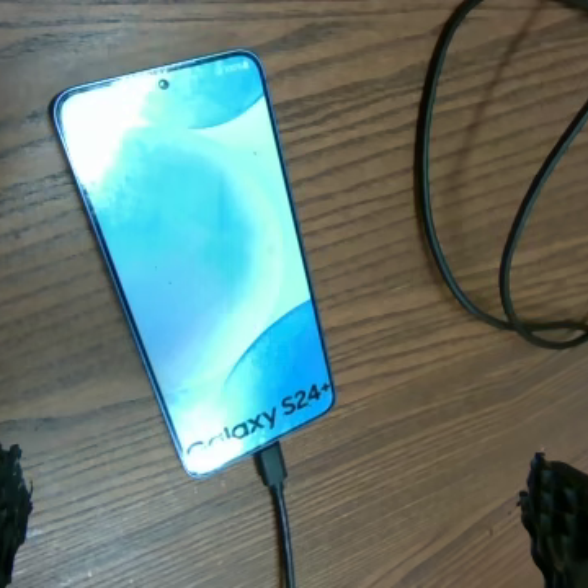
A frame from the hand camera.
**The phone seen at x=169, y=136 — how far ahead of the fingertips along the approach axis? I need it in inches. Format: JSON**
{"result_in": 4.6}

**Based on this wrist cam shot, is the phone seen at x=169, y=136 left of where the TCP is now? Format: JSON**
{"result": true}

